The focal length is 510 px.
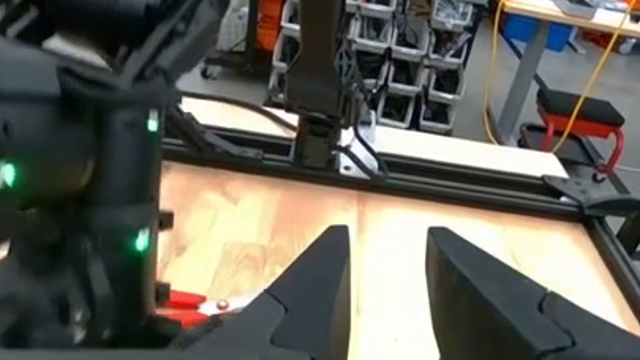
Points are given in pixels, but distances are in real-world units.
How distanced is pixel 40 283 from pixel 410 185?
49.1 centimetres

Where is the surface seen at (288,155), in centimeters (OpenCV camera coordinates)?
(-4.1, -3.3, 67.2)

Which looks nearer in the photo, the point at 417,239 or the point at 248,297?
the point at 248,297

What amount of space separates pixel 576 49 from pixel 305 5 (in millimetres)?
4325

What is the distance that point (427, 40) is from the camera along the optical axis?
2140 millimetres

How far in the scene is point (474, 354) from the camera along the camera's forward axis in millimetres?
78

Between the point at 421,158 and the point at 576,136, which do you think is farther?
the point at 576,136

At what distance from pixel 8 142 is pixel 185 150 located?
0.471m

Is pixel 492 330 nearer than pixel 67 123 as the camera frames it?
Yes

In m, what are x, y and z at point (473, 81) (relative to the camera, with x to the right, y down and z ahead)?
(0.955, -0.616, 3.121)

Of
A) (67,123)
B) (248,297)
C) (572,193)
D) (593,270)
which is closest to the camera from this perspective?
(67,123)

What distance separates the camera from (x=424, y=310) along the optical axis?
49.9cm

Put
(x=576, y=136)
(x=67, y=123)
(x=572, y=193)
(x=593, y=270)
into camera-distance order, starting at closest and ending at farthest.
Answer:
(x=67, y=123)
(x=593, y=270)
(x=572, y=193)
(x=576, y=136)

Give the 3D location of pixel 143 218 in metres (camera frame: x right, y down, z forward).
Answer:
(-0.083, 0.018, 0.242)

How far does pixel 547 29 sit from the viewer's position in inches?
89.08

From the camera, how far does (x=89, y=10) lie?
0.219m

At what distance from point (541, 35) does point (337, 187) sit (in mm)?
2039

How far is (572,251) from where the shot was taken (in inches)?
23.83

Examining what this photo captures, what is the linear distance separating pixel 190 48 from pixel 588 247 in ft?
1.853

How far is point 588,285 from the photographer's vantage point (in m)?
0.561

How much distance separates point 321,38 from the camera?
1.693 ft

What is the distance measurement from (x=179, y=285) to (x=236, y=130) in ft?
0.861

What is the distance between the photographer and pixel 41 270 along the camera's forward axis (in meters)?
0.219
